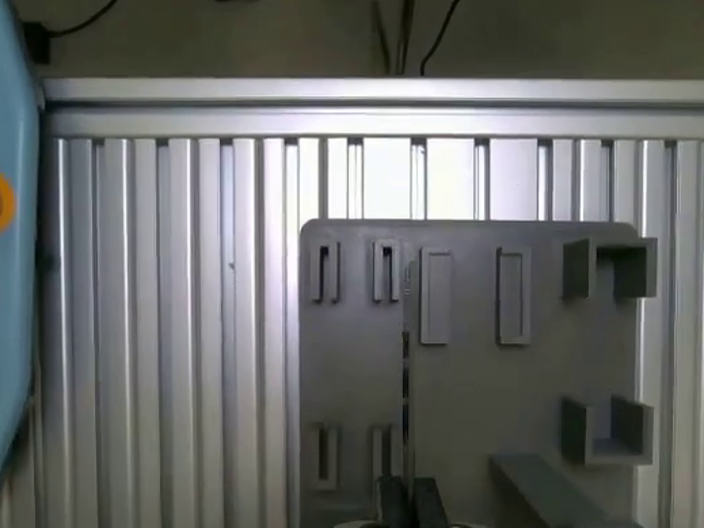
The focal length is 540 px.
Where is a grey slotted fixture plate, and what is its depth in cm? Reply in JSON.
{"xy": [516, 311], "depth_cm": 31.9}
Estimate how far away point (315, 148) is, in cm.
33.1
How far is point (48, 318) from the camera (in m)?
0.331
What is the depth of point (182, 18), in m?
1.147
